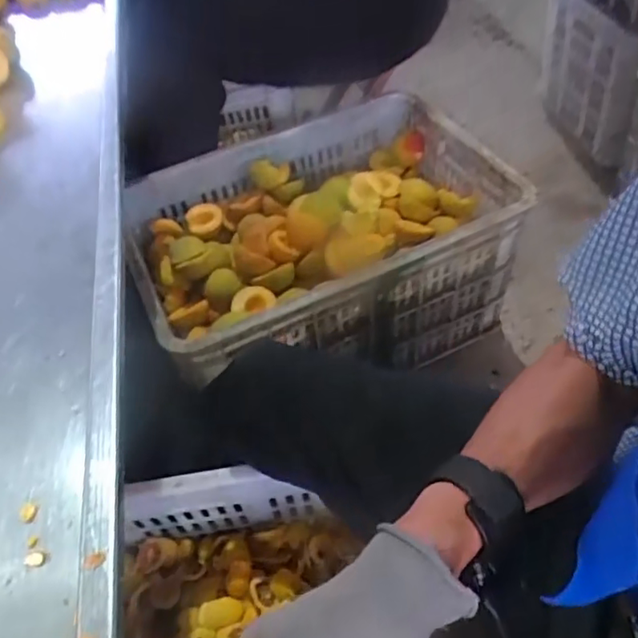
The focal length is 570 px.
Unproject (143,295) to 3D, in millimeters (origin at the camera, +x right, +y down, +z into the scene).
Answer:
(-209, -28, 673)

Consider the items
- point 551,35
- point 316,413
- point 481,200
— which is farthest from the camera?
point 551,35

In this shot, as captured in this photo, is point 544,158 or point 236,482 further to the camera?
point 544,158

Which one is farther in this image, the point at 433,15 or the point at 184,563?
the point at 433,15

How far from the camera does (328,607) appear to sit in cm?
25.2

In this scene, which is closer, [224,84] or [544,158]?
[224,84]

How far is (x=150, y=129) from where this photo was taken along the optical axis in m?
1.086

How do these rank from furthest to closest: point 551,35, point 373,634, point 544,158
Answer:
point 544,158 > point 551,35 > point 373,634

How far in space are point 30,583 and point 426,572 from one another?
28.4 centimetres

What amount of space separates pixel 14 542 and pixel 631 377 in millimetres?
431

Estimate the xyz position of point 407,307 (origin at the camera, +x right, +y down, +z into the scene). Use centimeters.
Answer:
(12.7, -1.7, 81.2)

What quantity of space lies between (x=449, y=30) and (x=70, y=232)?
54.60 inches

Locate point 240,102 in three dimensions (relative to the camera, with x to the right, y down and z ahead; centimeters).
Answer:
(-14.3, -39.1, 102.2)

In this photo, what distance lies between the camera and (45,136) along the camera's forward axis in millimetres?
752

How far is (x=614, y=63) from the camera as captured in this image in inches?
44.23

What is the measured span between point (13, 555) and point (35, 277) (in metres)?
0.317

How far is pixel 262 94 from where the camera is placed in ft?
3.313

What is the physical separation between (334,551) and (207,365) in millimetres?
261

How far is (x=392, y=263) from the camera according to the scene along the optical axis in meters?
0.709

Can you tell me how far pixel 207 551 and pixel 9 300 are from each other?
34.3 centimetres

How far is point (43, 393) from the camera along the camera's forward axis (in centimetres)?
48.4

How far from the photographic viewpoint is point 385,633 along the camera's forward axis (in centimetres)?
24.2

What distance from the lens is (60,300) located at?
573 mm
